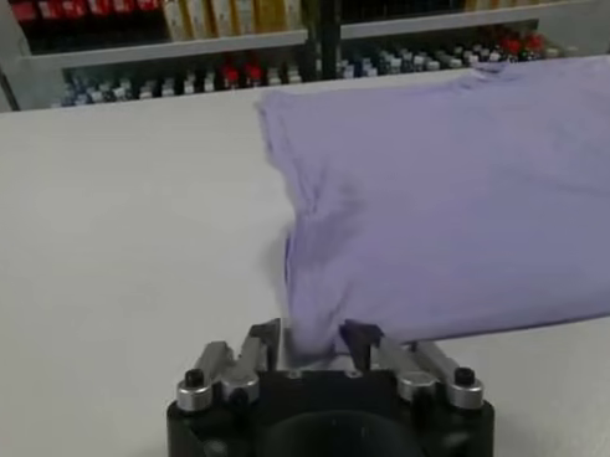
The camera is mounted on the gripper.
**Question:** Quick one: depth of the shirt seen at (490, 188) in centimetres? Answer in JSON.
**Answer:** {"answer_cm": 37.0}

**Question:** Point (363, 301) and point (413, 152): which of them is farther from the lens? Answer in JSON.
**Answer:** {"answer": "point (413, 152)"}

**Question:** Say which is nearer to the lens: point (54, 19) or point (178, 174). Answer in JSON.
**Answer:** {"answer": "point (178, 174)"}

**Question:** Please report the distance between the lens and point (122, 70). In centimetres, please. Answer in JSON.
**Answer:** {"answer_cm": 149.9}

